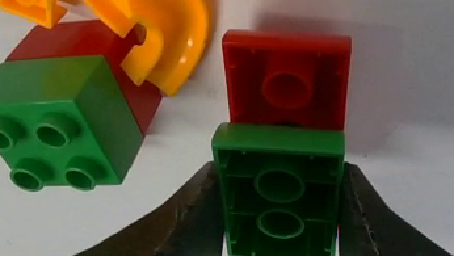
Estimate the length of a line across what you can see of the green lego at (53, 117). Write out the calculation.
Physical span ~ 3.6 cm
Endpoints: (49, 59), (59, 185)
Apparent span = sqrt((59 - 49)**2 + (185 - 59)**2) = 126 px
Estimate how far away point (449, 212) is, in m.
0.195
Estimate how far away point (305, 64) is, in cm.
12.8
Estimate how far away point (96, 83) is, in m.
0.132
